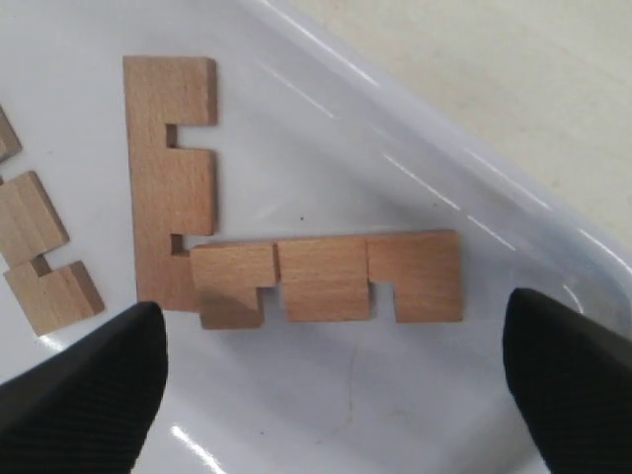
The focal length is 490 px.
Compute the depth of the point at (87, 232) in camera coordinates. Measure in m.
0.159 m

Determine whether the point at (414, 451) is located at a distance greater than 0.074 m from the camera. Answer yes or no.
Yes

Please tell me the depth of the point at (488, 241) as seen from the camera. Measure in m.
0.134 m

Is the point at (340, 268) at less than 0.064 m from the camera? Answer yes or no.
No

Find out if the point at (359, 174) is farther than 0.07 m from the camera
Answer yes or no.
Yes

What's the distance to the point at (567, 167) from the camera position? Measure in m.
0.128 m

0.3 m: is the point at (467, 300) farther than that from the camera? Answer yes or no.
No

